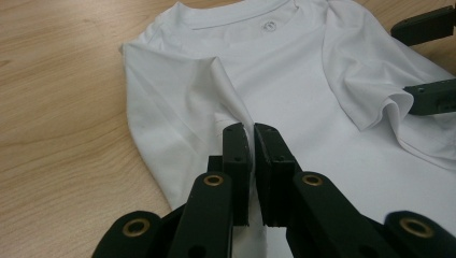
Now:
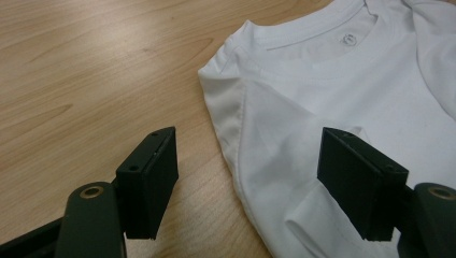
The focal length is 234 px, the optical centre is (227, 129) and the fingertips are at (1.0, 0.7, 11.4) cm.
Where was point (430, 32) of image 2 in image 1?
[336, 25]
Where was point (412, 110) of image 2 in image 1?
[304, 86]
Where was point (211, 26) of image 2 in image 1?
[149, 5]
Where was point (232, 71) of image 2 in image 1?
[157, 44]
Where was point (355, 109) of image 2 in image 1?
[256, 81]
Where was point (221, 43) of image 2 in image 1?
[152, 20]
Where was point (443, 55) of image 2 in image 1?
[337, 44]
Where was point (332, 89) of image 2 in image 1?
[241, 65]
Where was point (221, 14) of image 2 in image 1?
out of view
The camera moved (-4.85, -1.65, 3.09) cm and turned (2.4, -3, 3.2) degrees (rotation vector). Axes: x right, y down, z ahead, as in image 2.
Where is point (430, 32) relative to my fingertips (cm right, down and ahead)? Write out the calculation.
Match in image 1: (336, 25)
Lens distortion: small
Without the rotation = (336, 25) rotated by (-2.4, 3, -3.2) degrees = (343, 28)
Parallax in x = 343 - 430 = -87 px
Pixels from centre = 343 - 227 = 116 px
Depth = (focal length * move right - pixels from centre * move ahead) / parallax = (234 * (-4.85) - 116 * 3.09) / (-87) = (-1134.9 - 358.44) / (-87) = -1493.34 / (-87) = 17.2 cm
Right of the camera = (x - centre x) * depth / focal length = (430 - 227) * 17.2 / 234 = 14.9 cm
Down from the camera = (y - centre y) * depth / focal length = (32 - 129) * 17.2 / 234 = -7.1 cm
Offset = (right, down, depth) - fingertips = (14.9, -7.1, 17.2) - (1.0, 0.7, 11.4) = (13.9, -7.8, 5.8) cm
Between the fingers? no
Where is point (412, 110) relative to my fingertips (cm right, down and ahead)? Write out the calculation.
Match in image 1: (304, 86)
Lens distortion: small
Without the rotation = (304, 86) rotated by (-2.4, 3, -3.2) degrees = (315, 91)
Parallax in x = 315 - 412 = -97 px
Pixels from centre = 315 - 227 = 88 px
Depth = (focal length * move right - pixels from centre * move ahead) / parallax = (234 * (-4.85) - 88 * 3.09) / (-97) = (-1134.9 - 271.92) / (-97) = -1406.82 / (-97) = 14.5 cm
Right of the camera = (x - centre x) * depth / focal length = (412 - 227) * 14.5 / 234 = 11.5 cm
Down from the camera = (y - centre y) * depth / focal length = (110 - 129) * 14.5 / 234 = -1.2 cm
Offset = (right, down, depth) - fingertips = (11.5, -1.2, 14.5) - (1.0, 0.7, 11.4) = (10.5, -1.9, 3.1) cm
Between the fingers? no
